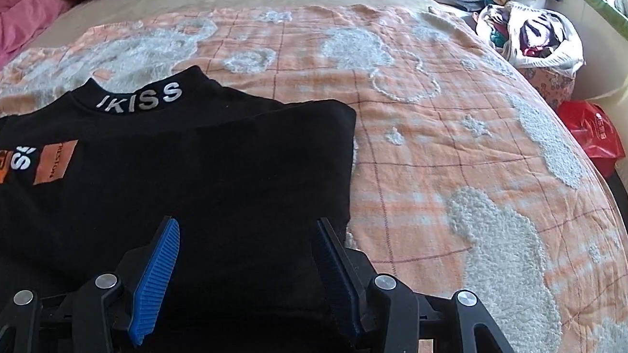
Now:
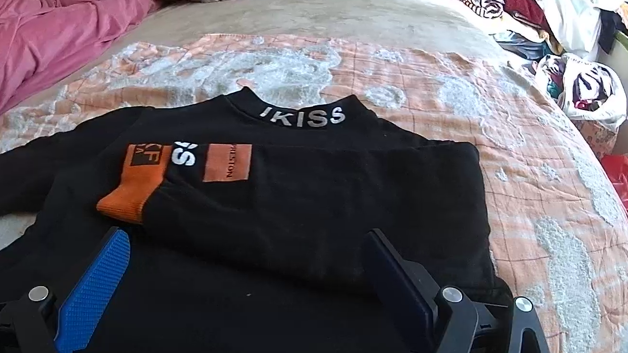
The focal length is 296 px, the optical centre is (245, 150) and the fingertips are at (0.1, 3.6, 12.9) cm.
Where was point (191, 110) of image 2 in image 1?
[43, 111]
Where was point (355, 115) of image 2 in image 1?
[193, 89]
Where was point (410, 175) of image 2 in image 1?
[240, 152]
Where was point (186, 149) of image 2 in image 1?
[24, 153]
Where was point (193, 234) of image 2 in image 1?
[6, 238]
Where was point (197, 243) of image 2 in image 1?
[9, 247]
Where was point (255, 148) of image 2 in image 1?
[80, 143]
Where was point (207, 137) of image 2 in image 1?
[47, 138]
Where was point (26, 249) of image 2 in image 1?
out of view
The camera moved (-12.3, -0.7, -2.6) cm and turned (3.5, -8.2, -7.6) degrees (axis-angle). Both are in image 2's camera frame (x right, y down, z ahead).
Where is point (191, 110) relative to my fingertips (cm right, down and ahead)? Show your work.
Match in image 1: (43, 111)
Lens distortion: too large to triangulate
Depth by eye ~ 34.6 cm
Right of the camera = (x - centre x) * depth / focal length = (191 - 245) * 34.6 / 296 = -6.3 cm
Down from the camera = (y - centre y) * depth / focal length = (110 - 150) * 34.6 / 296 = -4.7 cm
From the fingertips = (right, down, depth) - fingertips = (-6.3, -4.7, 34.6) - (0.1, 3.6, 12.9) = (-6.4, -8.3, 21.7) cm
Between the fingers? no
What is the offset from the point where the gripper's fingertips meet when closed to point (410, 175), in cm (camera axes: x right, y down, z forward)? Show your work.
Match in image 1: (240, 152)
Lens distortion: too large to triangulate
Depth by eye ~ 23.3 cm
Right of the camera ~ 14.6 cm
Down from the camera ~ 2.2 cm
From the fingertips = (right, down, depth) - fingertips = (14.6, 2.2, 23.3) - (0.1, 3.6, 12.9) = (14.5, -1.4, 10.4) cm
Between the fingers? no
